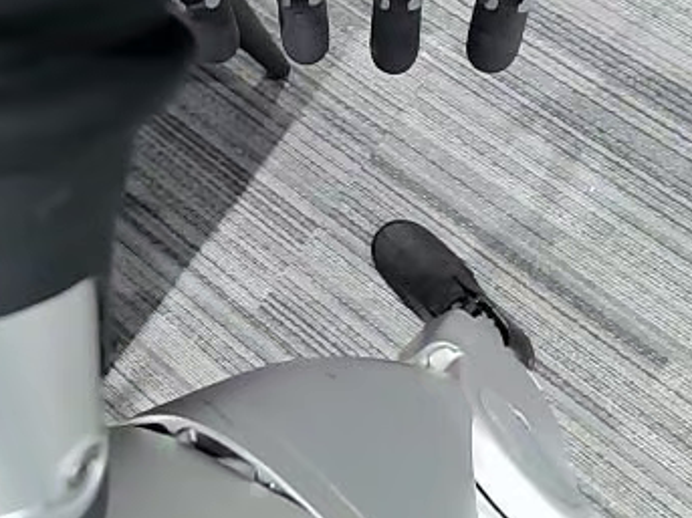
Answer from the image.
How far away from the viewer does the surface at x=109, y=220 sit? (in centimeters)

About 6.7 cm

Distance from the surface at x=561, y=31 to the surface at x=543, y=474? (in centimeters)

About 44.0 cm

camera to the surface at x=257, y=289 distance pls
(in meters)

About 0.639 m

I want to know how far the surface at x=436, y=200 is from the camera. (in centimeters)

About 60.9 cm

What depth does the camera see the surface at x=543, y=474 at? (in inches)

About 12.5 in

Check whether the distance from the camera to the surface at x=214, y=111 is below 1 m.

Yes

